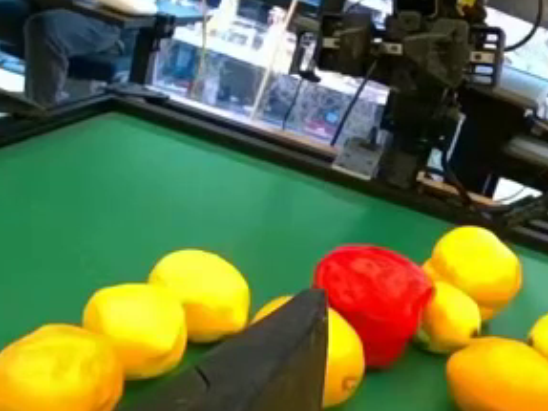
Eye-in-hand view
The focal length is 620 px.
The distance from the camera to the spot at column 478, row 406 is 14.4 in.
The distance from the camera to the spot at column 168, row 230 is 21.5 in.
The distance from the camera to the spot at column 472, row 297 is 18.5 in.
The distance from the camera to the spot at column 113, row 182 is 24.1 in.
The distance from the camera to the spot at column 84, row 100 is 29.9 in.
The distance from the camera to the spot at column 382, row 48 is 23.5 in.
